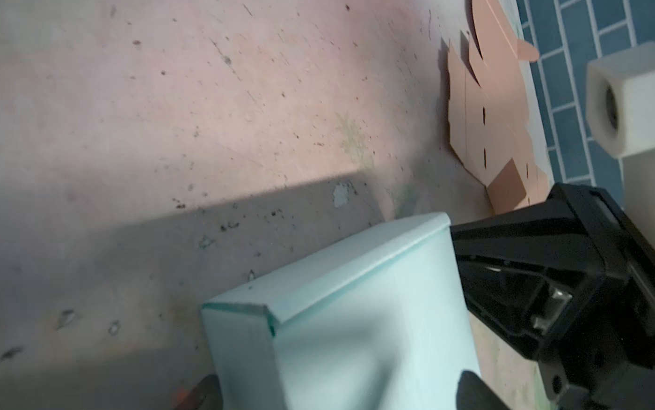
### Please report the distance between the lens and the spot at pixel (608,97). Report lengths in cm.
11.6 cm

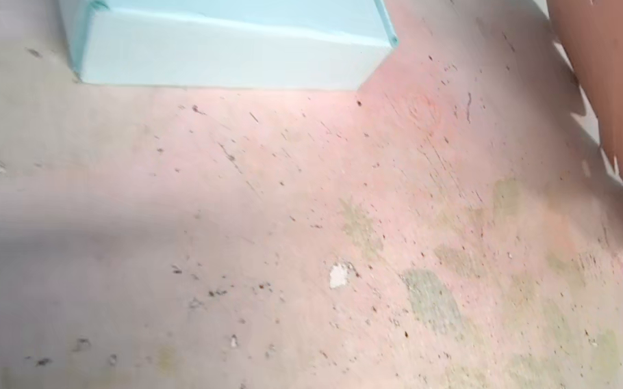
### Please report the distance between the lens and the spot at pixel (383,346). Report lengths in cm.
23.1 cm

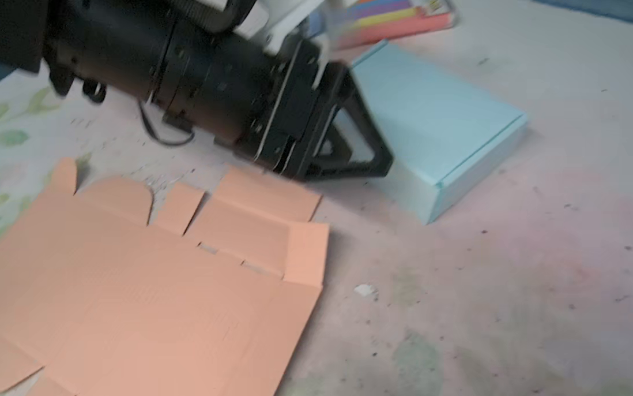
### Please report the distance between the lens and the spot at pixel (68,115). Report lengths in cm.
45.7 cm

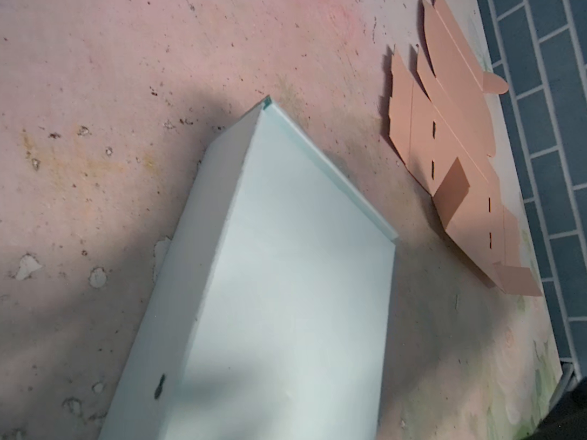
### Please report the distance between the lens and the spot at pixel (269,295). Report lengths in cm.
12.8 cm

